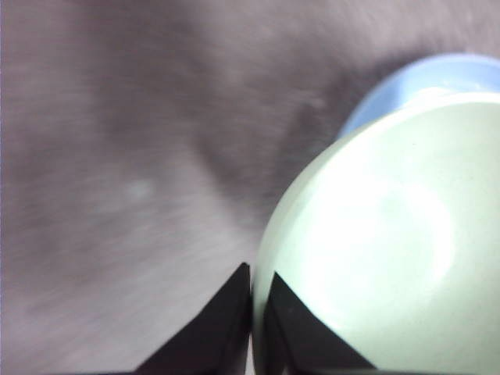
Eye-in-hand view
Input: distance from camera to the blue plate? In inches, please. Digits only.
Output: 9.3
